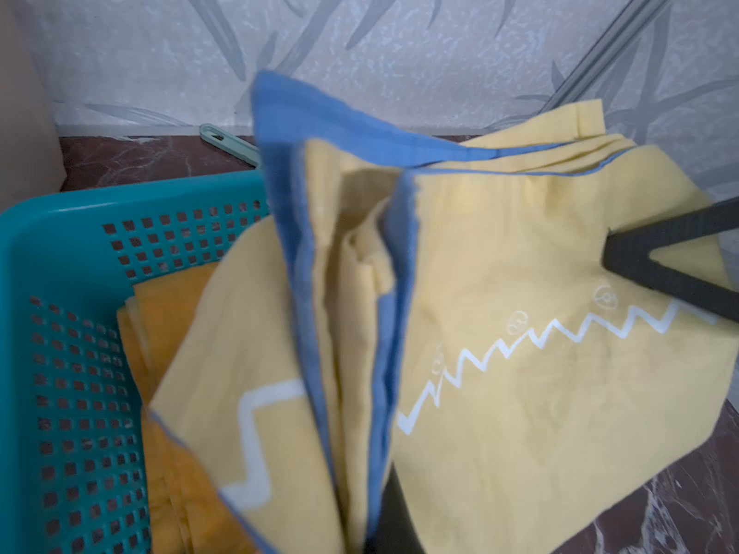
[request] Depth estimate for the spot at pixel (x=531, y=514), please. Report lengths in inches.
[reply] 6.1 in
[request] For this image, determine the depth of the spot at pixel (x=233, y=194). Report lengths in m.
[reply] 0.217 m
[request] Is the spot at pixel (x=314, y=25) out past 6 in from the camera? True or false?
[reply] true
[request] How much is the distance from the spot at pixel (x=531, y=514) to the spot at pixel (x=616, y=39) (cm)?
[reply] 69.8 cm
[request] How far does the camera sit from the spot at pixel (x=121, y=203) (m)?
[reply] 0.181 m
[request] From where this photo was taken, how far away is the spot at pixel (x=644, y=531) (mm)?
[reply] 332 mm
